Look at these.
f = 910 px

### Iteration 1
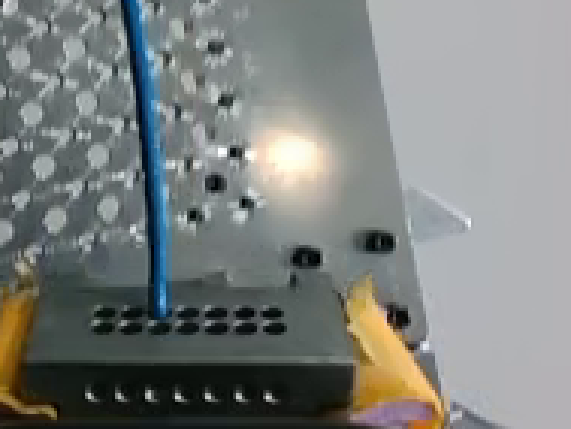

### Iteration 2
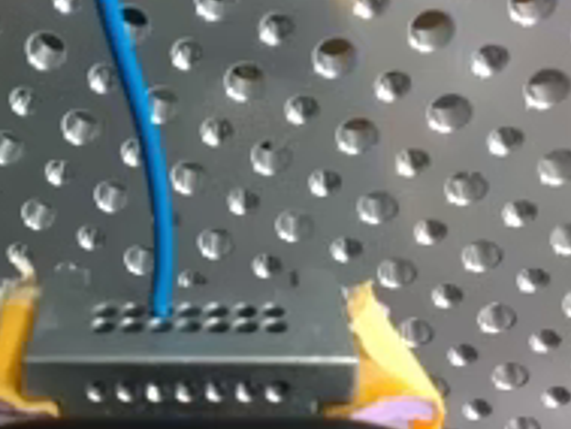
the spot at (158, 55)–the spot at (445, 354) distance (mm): 110
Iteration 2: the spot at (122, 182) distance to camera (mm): 215
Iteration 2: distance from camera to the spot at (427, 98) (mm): 203
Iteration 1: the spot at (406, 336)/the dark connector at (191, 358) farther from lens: spot at (406, 336)
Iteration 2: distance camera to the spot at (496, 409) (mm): 255
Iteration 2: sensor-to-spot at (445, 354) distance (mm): 244
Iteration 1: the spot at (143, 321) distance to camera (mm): 116
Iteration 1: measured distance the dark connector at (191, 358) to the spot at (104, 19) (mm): 236
